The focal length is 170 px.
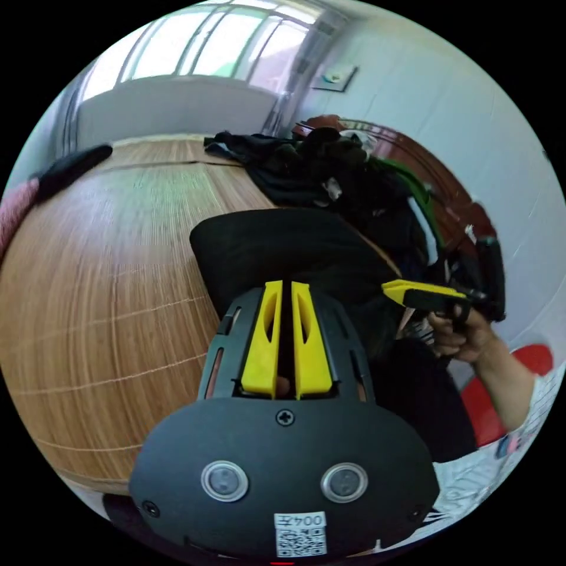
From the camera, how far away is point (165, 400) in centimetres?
21.5

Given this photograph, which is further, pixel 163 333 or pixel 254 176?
pixel 254 176

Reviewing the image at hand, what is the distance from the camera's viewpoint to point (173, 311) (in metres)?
0.324

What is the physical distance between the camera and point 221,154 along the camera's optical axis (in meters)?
1.005

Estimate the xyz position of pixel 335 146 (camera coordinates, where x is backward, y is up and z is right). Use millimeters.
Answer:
(-717, 813, 275)

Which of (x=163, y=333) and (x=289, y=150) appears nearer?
(x=163, y=333)

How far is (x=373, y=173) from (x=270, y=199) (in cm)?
89.9

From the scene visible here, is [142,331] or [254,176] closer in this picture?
[142,331]

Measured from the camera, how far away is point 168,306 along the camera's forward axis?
1.066 feet

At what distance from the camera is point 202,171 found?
2.580 feet

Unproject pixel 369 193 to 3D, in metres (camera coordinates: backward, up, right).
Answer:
(-0.999, 0.690, 0.602)

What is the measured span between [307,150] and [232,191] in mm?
578

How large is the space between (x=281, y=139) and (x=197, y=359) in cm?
158.8

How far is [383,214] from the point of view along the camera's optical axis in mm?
1031

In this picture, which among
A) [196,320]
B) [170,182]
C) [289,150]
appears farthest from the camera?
[289,150]

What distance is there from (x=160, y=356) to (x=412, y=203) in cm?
158.0

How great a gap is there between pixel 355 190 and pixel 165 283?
120.0 cm

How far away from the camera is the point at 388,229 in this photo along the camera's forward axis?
3.224 ft

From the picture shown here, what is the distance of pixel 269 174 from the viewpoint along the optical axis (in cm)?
95.6

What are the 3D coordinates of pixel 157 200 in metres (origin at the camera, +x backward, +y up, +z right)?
(-0.510, 0.370, -0.546)

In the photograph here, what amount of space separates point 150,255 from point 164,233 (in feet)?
0.347

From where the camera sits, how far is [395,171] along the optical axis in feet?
3.309

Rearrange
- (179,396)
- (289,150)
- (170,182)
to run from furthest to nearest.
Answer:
(289,150), (170,182), (179,396)
